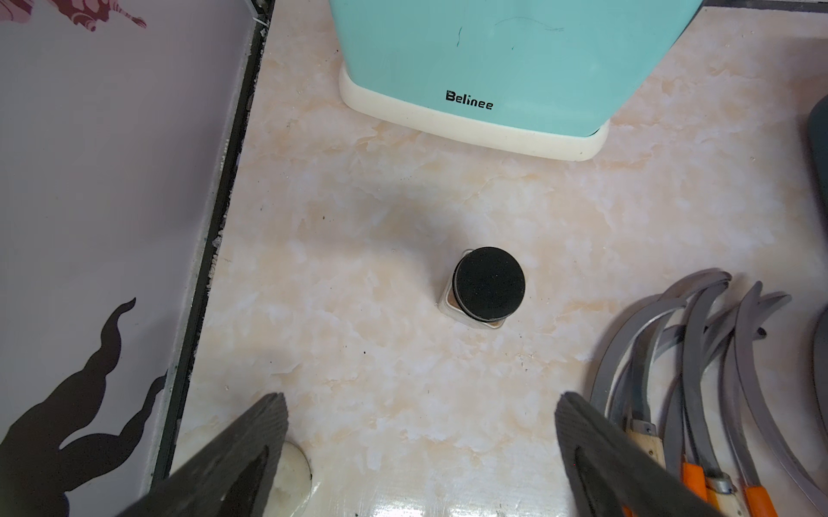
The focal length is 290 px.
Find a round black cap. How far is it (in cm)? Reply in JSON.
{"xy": [490, 282], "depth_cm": 17.3}
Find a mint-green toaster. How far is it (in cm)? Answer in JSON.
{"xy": [515, 76], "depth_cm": 22.2}
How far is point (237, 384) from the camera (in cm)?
25.3
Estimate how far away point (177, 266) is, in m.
0.30
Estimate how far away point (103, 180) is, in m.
0.23
